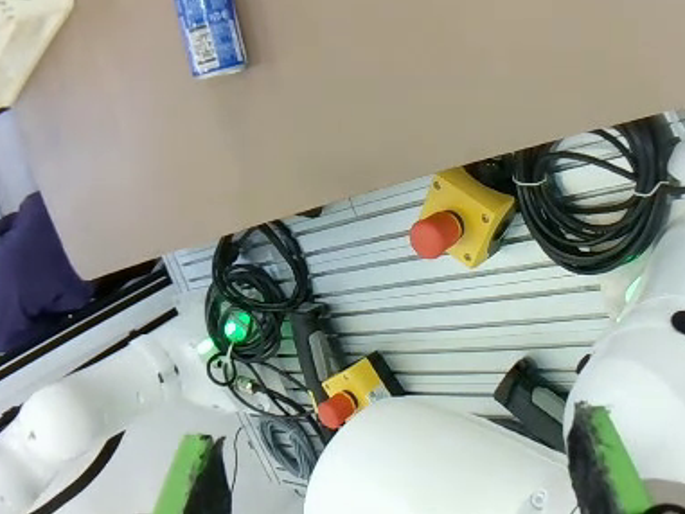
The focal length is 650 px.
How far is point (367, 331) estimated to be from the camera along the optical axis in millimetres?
857

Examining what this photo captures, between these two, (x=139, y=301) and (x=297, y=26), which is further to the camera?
(x=139, y=301)

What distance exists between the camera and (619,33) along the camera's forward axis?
0.36 meters

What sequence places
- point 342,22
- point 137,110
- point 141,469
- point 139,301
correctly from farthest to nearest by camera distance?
point 139,301 > point 141,469 > point 137,110 > point 342,22

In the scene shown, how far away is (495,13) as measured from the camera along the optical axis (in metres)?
0.41

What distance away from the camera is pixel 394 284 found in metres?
0.78

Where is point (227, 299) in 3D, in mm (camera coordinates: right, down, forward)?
(-170, 62, 952)

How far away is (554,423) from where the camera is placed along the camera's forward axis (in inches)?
25.25

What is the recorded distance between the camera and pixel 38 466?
0.82 meters

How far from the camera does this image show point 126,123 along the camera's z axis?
31.54 inches

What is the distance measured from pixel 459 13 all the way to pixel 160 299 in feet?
7.98

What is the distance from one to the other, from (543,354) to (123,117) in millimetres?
588

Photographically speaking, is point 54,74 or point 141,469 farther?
point 141,469

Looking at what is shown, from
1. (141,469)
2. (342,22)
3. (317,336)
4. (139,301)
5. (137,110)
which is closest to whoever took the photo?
(342,22)

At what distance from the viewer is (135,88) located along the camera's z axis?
2.474ft

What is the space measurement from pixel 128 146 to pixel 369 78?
0.43m

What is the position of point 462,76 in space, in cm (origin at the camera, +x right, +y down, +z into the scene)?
(8.4, -12.9, 44.8)

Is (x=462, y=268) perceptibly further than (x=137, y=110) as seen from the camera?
No

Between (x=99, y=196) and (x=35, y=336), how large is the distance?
2124 millimetres

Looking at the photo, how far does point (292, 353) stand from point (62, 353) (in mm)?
1731

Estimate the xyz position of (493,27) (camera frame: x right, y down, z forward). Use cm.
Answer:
(10.0, -15.6, 41.5)

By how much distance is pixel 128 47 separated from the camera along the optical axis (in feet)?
2.40

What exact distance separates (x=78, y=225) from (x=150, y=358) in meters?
0.27
